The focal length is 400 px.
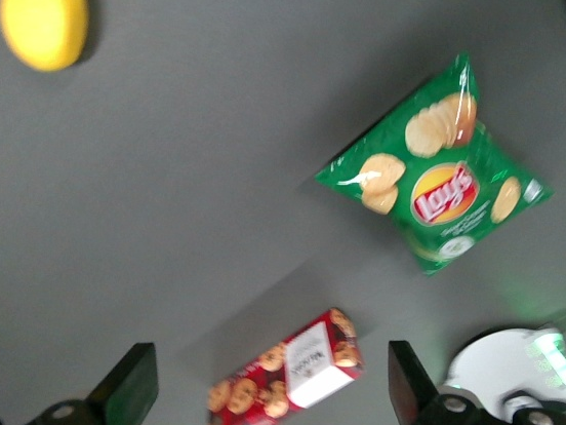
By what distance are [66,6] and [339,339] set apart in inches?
17.19

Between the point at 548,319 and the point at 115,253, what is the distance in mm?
605

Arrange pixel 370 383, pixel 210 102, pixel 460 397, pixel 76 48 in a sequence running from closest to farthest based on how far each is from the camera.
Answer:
1. pixel 460 397
2. pixel 76 48
3. pixel 210 102
4. pixel 370 383

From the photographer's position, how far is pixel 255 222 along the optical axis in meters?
0.464

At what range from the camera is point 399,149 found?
368mm

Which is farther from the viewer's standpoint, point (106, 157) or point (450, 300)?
point (450, 300)

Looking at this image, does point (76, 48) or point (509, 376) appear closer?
point (76, 48)

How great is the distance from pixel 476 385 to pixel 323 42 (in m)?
0.495

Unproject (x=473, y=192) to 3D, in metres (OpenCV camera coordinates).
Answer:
(0.184, -0.019, 0.376)

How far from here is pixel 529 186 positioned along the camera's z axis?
15.61 inches

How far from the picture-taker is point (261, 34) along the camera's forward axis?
364mm

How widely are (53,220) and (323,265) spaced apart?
1.038 ft

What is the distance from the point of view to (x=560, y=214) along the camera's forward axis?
1.557ft

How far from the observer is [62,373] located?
1.882ft

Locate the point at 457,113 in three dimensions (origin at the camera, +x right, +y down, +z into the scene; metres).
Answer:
(0.158, -0.090, 0.353)

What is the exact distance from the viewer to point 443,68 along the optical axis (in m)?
0.384

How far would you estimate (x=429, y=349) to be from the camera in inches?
23.09
